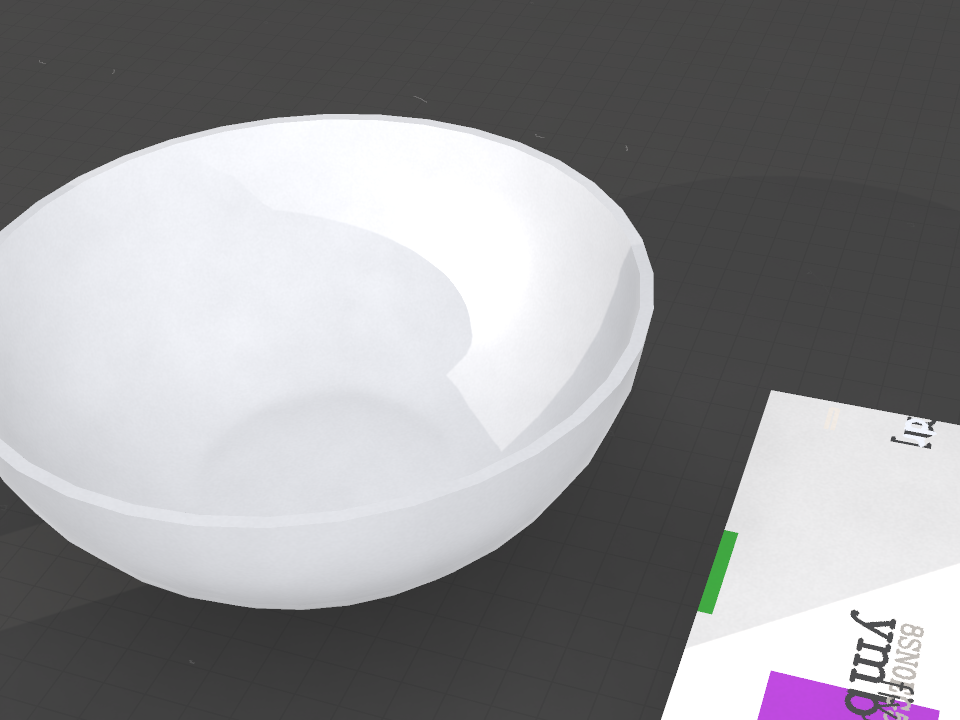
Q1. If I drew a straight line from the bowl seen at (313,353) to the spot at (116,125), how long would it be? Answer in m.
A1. 0.163

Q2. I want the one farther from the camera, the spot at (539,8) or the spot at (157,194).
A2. spot at (539,8)

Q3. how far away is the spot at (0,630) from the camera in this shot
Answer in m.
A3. 0.354

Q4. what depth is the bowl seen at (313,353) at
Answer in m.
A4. 0.420

